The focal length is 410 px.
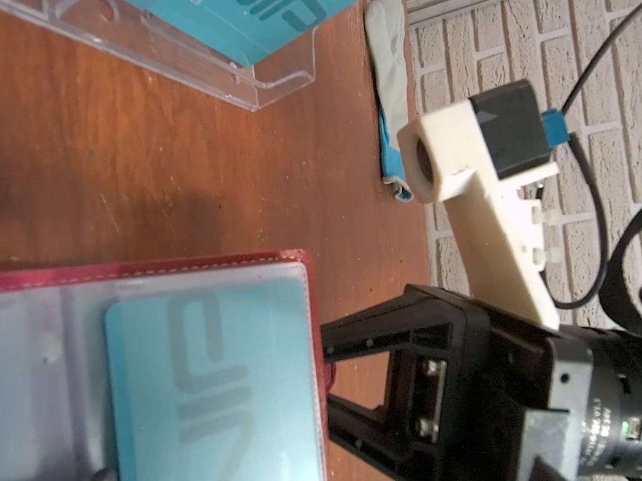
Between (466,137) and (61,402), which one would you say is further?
(466,137)

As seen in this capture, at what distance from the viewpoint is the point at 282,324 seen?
0.122 metres

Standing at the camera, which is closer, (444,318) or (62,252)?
(62,252)

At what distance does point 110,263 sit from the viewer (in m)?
0.111

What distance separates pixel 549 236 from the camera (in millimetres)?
624

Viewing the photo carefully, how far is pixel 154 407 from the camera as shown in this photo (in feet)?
0.318

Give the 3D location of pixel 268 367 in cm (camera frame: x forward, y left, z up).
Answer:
(11.7, 1.5, -3.4)

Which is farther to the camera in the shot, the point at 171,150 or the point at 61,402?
the point at 171,150

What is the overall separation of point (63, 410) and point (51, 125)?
0.203 ft

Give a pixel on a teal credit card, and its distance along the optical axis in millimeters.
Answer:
(217, 428), 105 millimeters

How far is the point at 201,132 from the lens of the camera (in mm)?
153

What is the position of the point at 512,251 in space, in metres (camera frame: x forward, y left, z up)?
(0.147, -0.069, -0.004)

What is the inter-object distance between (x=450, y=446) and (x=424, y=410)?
0.045 ft

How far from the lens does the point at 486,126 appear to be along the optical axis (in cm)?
15.0

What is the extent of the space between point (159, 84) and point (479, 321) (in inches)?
5.25

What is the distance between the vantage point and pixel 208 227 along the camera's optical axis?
0.151 meters

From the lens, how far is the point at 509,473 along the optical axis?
4.84 inches

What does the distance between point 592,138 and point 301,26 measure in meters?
0.611
